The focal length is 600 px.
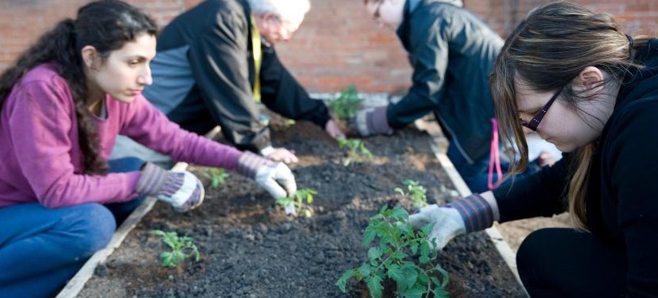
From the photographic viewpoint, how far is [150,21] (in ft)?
9.25

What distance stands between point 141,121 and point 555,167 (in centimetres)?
204

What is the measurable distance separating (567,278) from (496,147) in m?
1.85

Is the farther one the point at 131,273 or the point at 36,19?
the point at 36,19

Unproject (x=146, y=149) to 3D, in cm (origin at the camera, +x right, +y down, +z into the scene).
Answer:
(-118, 0, 390)

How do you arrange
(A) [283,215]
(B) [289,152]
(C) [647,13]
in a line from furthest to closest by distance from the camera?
(C) [647,13] > (B) [289,152] > (A) [283,215]

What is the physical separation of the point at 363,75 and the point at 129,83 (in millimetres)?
4162

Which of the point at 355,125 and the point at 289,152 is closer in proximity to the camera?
the point at 289,152

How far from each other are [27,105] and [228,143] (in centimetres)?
175

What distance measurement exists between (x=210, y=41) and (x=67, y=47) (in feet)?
3.41

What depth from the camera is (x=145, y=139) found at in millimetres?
3204

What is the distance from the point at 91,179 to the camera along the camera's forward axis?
271 centimetres

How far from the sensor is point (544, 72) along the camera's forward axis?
165 cm

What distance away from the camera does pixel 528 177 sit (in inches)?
94.6

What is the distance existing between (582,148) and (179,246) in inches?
66.4

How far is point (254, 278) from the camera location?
244 centimetres

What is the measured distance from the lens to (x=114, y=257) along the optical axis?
8.86ft

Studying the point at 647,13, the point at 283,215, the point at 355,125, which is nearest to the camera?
the point at 283,215

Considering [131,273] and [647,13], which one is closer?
[131,273]

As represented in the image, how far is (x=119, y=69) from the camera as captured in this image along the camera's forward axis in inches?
105

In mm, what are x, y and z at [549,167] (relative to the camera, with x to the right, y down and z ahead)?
(873, 73, 2375)

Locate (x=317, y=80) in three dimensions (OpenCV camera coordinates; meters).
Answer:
(-0.13, -0.76, 6.66)

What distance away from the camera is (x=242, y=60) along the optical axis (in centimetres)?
365
